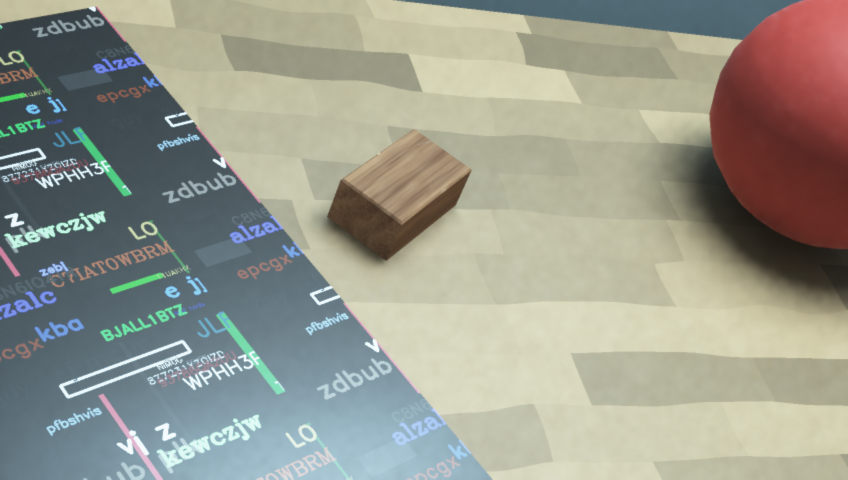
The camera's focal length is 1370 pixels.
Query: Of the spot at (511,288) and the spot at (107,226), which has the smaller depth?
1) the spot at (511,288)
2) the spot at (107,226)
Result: 2
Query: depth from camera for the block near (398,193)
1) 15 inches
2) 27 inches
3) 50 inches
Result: 1
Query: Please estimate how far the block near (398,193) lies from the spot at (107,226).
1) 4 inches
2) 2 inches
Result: 1
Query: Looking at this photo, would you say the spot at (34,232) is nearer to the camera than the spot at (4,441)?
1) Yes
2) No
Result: 2
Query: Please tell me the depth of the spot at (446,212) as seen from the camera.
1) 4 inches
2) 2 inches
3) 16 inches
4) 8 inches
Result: 3
